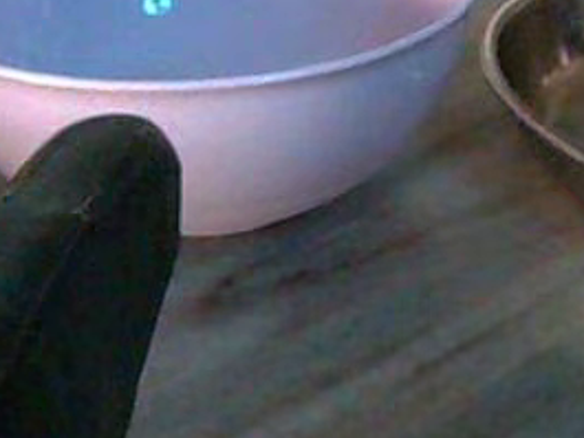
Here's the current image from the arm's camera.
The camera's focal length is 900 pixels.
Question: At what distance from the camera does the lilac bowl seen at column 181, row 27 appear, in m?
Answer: 0.265 metres from the camera.

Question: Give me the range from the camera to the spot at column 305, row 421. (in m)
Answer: The spot at column 305, row 421 sits about 0.179 metres away.

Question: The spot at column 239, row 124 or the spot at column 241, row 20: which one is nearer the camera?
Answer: The spot at column 239, row 124 is closer.

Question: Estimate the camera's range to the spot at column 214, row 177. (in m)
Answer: I'd say 0.185 metres.

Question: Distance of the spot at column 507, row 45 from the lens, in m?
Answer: 0.260 metres.

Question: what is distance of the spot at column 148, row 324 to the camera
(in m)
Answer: It's roughly 0.097 metres from the lens.

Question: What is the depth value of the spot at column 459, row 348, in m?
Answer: Close to 0.193 metres.

